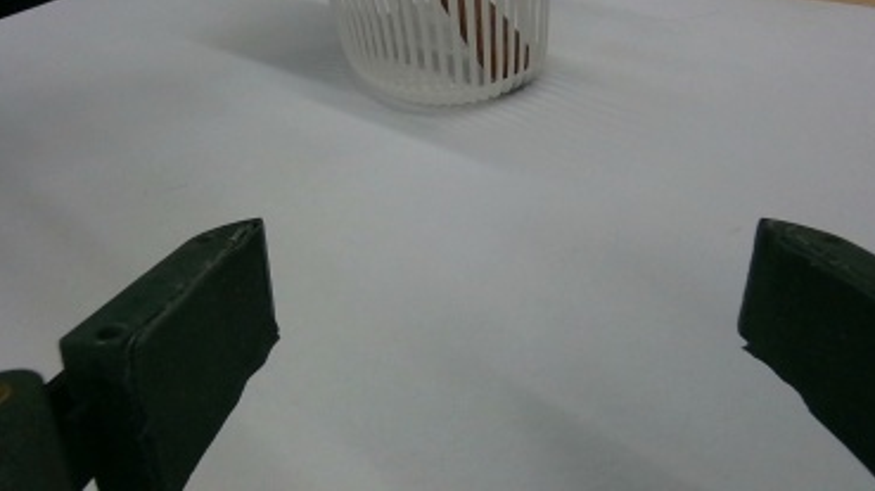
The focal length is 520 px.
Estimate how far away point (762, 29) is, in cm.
30.3
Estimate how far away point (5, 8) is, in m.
0.56
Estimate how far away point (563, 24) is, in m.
0.33
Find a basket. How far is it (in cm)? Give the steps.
Pixel: (432, 39)
Opposite edges: (335, 14), (548, 14)
Span in pixels = 548 - 335 = 213 px
Real span ~ 10.9 cm
Depth = focal length * real span / span in pixels = 520 * 10.9 / 213 = 26.6 cm
